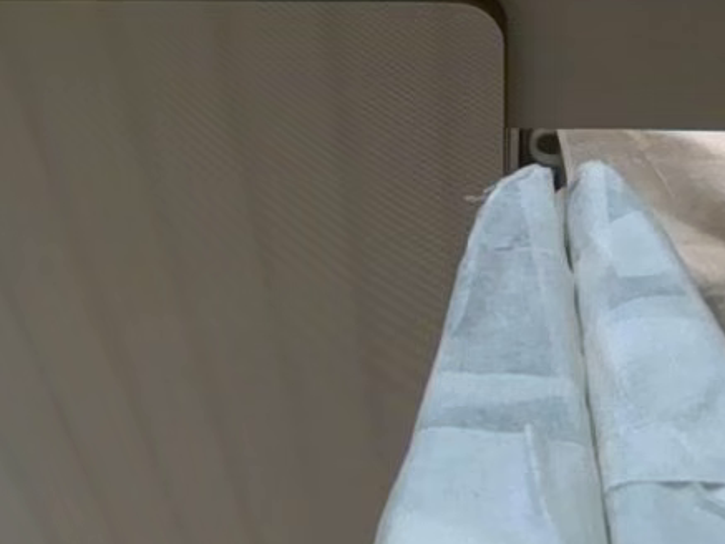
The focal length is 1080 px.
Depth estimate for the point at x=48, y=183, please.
0.502 m

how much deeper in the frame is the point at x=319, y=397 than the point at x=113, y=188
0.086 m

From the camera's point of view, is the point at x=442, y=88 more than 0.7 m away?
no

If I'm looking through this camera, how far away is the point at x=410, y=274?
0.511 m

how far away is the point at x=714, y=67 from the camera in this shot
0.432 m

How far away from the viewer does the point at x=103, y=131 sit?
0.477 m

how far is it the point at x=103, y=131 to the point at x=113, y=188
0.032 m

